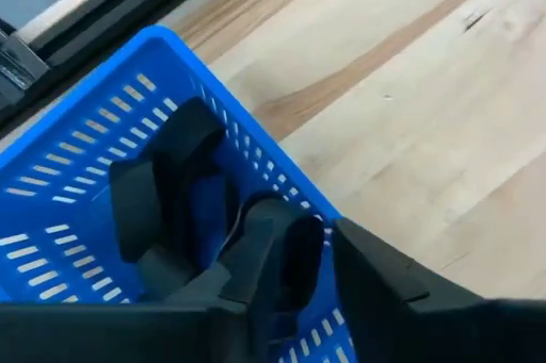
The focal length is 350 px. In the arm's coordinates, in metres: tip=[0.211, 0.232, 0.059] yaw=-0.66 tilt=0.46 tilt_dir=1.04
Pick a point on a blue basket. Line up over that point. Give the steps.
Blue basket: at (60, 162)
Where the gripper would land: (307, 232)
Offset right in the image ≈ -0.105 m
Offset up in the image ≈ 0.028 m
Image right, in the arm's axes = (cos(yaw), sin(yaw)) = (cos(-0.66), sin(-0.66)) = (0.790, -0.613)
Image up, in the arm's axes = (-sin(yaw), cos(yaw)) = (0.613, 0.790)
Move = offset right × image right + offset up × image up = -0.105 × (0.790, -0.613) + 0.028 × (0.613, 0.790) = (-0.066, 0.086) m
Target = tip + move = (0.211, 0.232) + (-0.066, 0.086) = (0.145, 0.318) m
Length of the move = √((-0.066)² + 0.086²) = 0.108 m
Lined up already (within 0.02 m)? 0.108 ≥ 0.02, so no
